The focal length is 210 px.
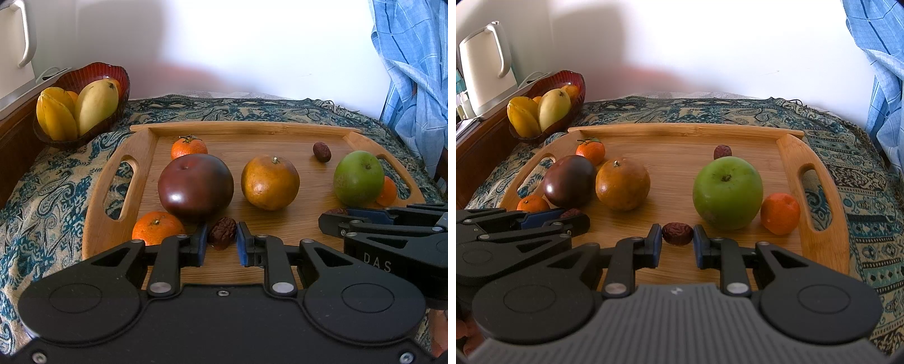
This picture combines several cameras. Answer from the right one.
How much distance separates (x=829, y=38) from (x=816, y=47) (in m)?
0.05

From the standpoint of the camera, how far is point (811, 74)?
0.41m

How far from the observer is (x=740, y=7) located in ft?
1.17

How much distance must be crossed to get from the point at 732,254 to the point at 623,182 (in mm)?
122

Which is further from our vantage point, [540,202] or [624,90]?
[624,90]

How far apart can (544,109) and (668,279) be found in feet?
1.30

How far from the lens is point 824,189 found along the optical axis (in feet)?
0.54

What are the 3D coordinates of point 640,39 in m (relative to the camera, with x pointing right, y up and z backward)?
(-0.098, 0.371, -0.465)

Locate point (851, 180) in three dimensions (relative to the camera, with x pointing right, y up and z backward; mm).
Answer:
(239, -4, -213)

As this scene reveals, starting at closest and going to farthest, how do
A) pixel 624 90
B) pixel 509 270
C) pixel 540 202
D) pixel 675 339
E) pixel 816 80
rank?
pixel 675 339 < pixel 509 270 < pixel 540 202 < pixel 816 80 < pixel 624 90

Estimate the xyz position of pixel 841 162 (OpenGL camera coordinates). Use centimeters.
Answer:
(24.9, 2.3, -24.4)

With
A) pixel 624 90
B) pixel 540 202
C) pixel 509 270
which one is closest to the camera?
pixel 509 270

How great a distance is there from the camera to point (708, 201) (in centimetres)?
15.4

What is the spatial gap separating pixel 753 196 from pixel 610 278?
11.8 cm

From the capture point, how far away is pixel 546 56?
52.1 centimetres

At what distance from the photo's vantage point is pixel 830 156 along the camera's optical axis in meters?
0.26

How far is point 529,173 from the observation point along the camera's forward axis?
23.5cm

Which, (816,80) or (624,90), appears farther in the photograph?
(624,90)

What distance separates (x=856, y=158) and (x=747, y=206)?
0.28 meters

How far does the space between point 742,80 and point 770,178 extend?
1.230 feet

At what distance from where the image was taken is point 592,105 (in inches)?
19.96

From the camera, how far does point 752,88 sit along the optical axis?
0.49 metres
